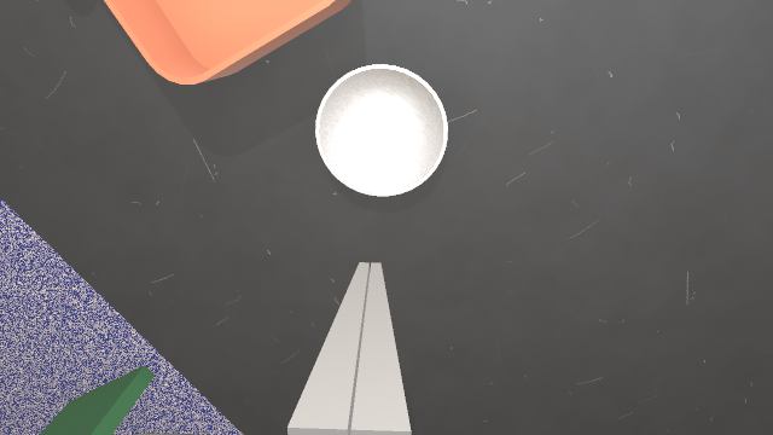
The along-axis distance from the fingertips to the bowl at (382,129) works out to 19 centimetres.
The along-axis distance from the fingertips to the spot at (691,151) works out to 19 centimetres.
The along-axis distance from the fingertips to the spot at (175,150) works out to 20 centimetres.
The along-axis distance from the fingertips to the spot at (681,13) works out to 19 centimetres.
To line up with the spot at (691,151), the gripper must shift right.
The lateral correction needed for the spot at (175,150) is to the left.
